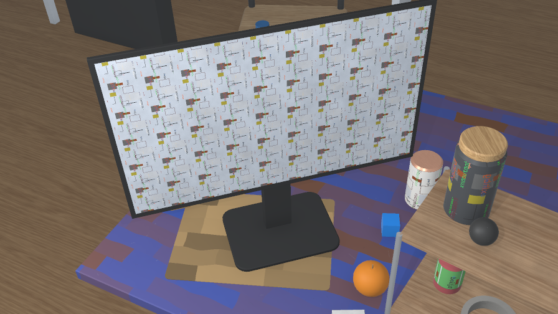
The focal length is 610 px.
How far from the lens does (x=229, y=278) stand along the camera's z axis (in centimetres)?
120.7

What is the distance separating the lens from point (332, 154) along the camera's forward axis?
118.2cm

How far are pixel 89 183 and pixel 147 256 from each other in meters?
1.371

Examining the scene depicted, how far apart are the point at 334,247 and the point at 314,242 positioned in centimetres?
4.2

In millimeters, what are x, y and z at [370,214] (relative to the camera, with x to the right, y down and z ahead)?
(198, 124, 1321)

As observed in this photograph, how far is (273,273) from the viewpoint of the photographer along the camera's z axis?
1213mm

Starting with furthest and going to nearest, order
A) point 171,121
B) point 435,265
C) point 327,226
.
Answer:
1. point 327,226
2. point 435,265
3. point 171,121

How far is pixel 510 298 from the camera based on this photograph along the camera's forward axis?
113.9 cm

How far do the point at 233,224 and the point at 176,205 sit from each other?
0.589 feet

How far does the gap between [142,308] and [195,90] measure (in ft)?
4.192

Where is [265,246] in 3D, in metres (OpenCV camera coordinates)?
(-0.027, 0.182, 1.251)

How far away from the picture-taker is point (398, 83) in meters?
1.110

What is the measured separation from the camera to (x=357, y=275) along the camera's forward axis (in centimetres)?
114.2

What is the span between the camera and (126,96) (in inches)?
38.19

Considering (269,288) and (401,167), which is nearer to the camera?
(269,288)

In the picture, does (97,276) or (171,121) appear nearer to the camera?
(171,121)

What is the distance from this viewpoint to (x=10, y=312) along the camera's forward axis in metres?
2.074
